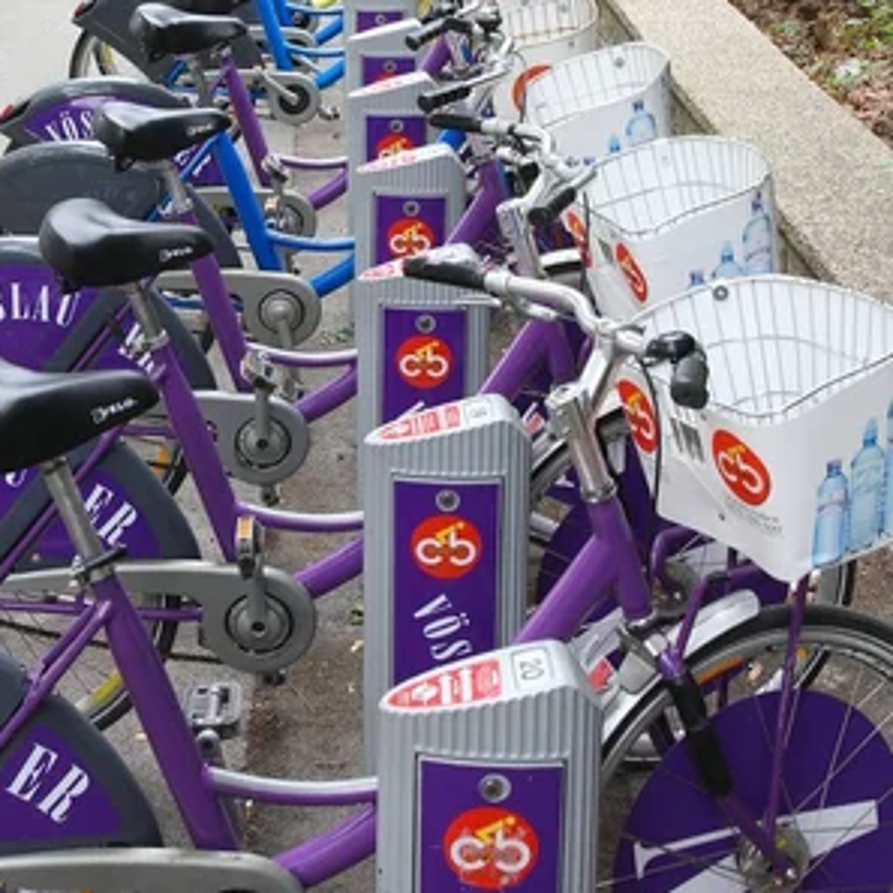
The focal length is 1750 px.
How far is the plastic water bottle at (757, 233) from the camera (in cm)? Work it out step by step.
Edges: (758, 190), (760, 275)
Real size: about 13.6 cm
Size in the image = sqrt((760 - 758)^2 + (275 - 190)^2) = 85 px
Distance = focal length * real size / size in the image = 1750 * 13.6 / 85 = 280.0 cm
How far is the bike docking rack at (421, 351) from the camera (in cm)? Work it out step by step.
Edges: (391, 262), (389, 423)
Real size: about 31.6 cm
Size in the image = sqrt((391 - 389)^2 + (423 - 262)^2) = 161 px
Distance = focal length * real size / size in the image = 1750 * 31.6 / 161 = 343.5 cm
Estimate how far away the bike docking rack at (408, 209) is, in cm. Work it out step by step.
Edges: (448, 146), (355, 273)
Real size: about 33.3 cm
Size in the image = sqrt((448 - 355)^2 + (273 - 146)^2) = 157 px
Distance = focal length * real size / size in the image = 1750 * 33.3 / 157 = 371.2 cm
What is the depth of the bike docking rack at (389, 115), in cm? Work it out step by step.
Edges: (425, 73), (350, 169)
Real size: about 31.0 cm
Size in the image = sqrt((425 - 350)^2 + (169 - 73)^2) = 122 px
Distance = focal length * real size / size in the image = 1750 * 31.0 / 122 = 444.7 cm
